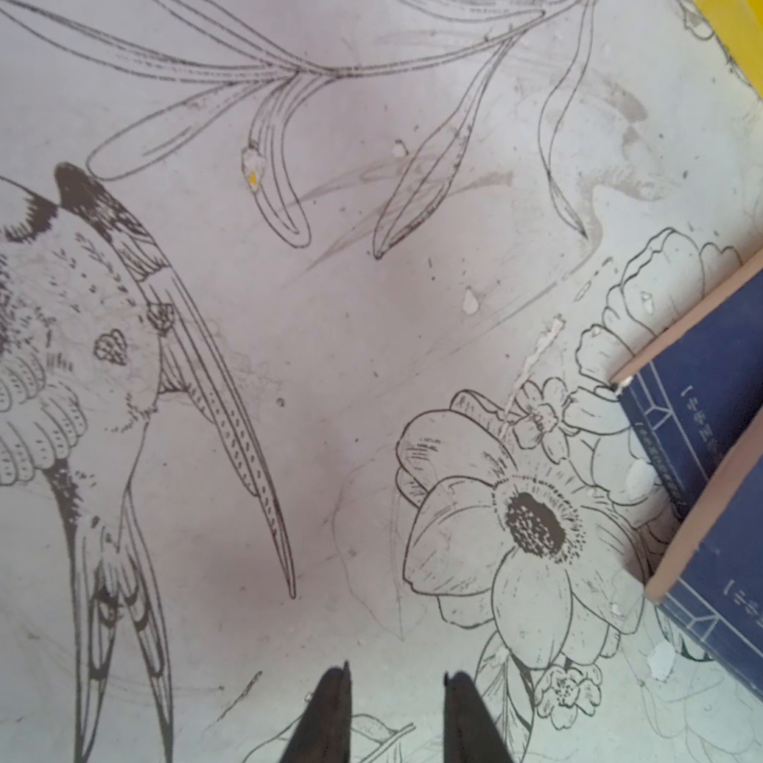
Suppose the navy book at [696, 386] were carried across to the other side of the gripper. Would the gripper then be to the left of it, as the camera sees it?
No
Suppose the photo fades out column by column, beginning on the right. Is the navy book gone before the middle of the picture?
Yes
